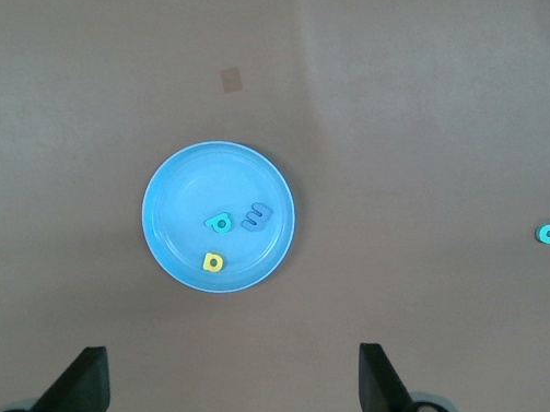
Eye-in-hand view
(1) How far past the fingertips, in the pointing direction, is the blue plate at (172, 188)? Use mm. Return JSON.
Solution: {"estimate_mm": 397}
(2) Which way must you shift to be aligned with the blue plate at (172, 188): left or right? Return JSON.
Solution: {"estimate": "left"}
